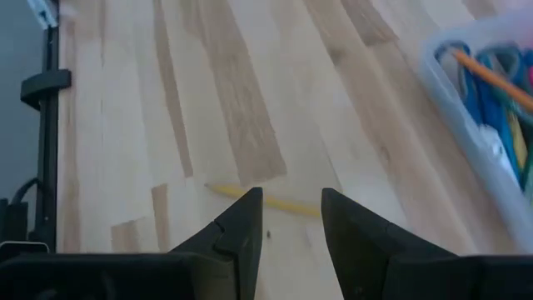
The forward offset of the orange pencil at (480, 70) from the gripper's fingertips along the gripper's pointing direction is 6.5 in.
For the jaws to point directly at the orange pencil at (480, 70), the camera frame direction is up.
The lateral move that lines the hand up with the yellow pencil at (228, 190) is 1.9 in left.
The lateral shift required before the jaws line up with the orange pencil at (480, 70) is 7.4 in right.
The forward distance from the fingertips along the gripper's axis to the yellow pencil at (228, 190) is 5.4 in.
